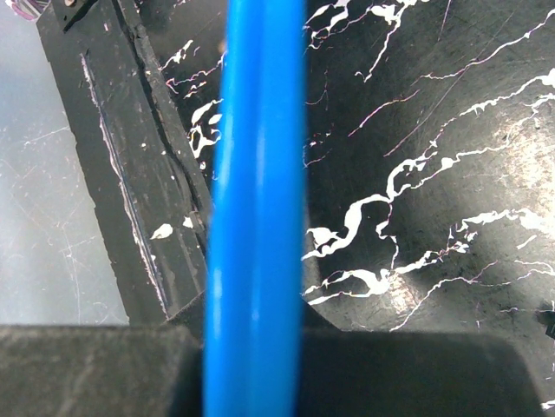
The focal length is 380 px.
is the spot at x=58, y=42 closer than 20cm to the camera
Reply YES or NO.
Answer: NO
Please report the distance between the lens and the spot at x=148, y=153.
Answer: I'd estimate 37.0cm.
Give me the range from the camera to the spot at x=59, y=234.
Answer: That's 43.8cm.
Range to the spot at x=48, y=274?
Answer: Close to 44.9cm.
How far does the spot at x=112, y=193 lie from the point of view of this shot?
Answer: The depth is 39.3cm.
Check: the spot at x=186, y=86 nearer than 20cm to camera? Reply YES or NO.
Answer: NO
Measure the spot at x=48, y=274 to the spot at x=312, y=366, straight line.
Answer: Around 50.9cm.
